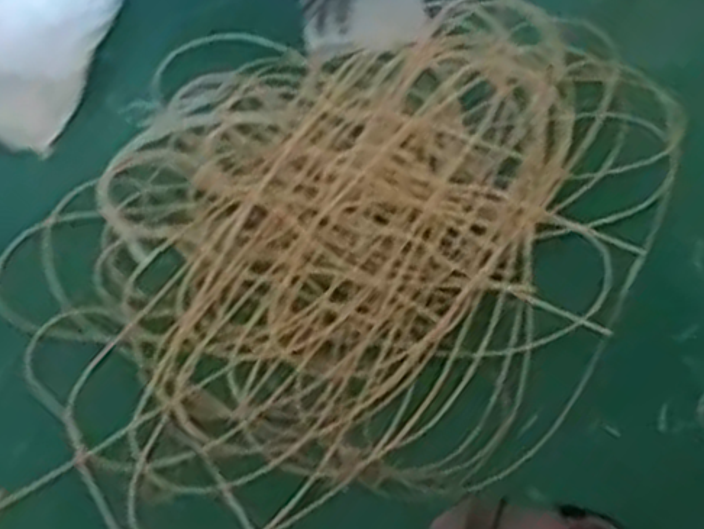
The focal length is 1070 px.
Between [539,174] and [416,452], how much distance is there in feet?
1.545

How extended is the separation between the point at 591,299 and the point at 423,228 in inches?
10.34

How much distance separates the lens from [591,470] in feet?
4.493

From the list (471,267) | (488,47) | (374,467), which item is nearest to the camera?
(374,467)

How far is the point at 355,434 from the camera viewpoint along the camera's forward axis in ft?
4.613

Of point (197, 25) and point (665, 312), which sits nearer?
point (665, 312)

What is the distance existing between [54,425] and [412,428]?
486mm

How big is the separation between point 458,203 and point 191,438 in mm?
515

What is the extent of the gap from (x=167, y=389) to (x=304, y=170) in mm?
394

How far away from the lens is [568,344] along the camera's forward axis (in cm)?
143.1

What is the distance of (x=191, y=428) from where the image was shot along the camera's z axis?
1.421 m

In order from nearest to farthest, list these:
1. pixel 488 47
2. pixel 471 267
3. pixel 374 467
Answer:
pixel 374 467 → pixel 471 267 → pixel 488 47

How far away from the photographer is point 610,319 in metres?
1.446

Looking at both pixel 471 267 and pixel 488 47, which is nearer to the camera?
pixel 471 267

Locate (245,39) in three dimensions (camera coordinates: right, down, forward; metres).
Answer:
(-0.190, -0.400, 1.912)

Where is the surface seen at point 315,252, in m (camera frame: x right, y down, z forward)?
(-0.053, -0.017, 1.540)

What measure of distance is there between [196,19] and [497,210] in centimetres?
74.6

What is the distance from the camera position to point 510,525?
4.311 ft

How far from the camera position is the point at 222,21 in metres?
1.951

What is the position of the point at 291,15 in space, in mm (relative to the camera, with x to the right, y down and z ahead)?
(-107, -445, 1913)

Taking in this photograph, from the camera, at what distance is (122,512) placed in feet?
4.514

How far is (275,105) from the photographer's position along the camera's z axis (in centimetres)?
176.7
